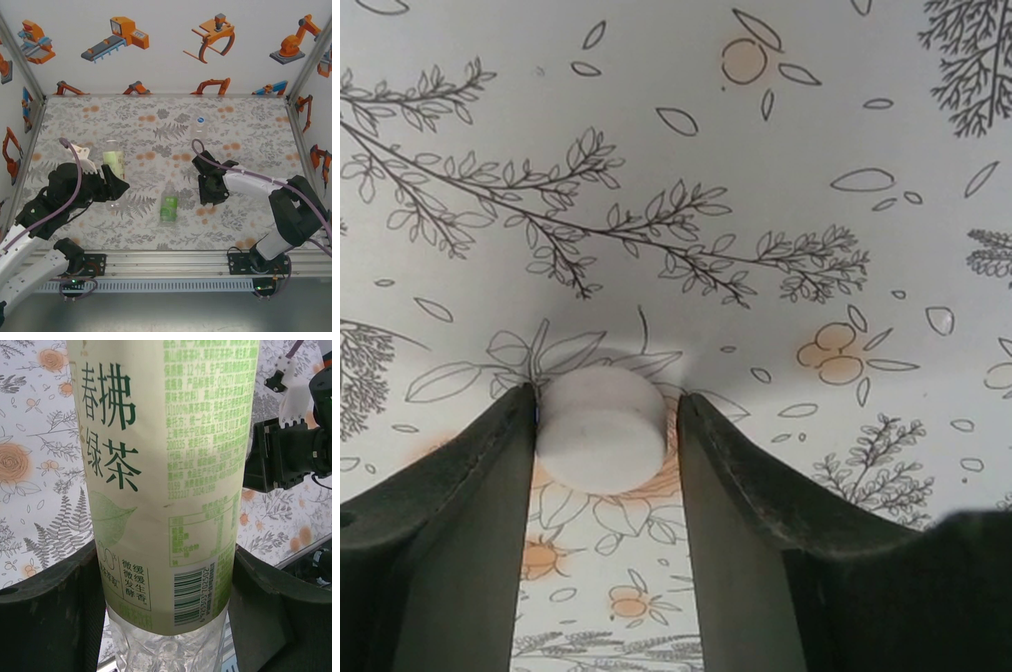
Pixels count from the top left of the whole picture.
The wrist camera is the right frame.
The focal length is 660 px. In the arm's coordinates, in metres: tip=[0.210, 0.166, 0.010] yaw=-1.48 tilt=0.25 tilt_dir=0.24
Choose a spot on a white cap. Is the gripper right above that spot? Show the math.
White cap: at (603, 431)
Going straight down, the gripper lands at: (605, 404)
Gap right in the image ≈ 0.001 m
Gap up in the image ≈ 0.001 m
Image right, in the arm's axes = (cos(yaw), sin(yaw)) = (cos(-1.48), sin(-1.48)) = (0.091, -0.996)
Image up, in the arm's axes = (-sin(yaw), cos(yaw)) = (0.996, 0.091)
Move = gap right × image right + gap up × image up = 0.001 × (0.091, -0.996) + 0.001 × (0.996, 0.091) = (0.001, -0.001) m
Goal = tip + move = (0.210, 0.166) + (0.001, -0.001) = (0.211, 0.165) m
Distance to move = √(0.001² + (-0.001)²) = 0.001 m
Lined up (within 0.02 m)? 0.001 < 0.02, so yes
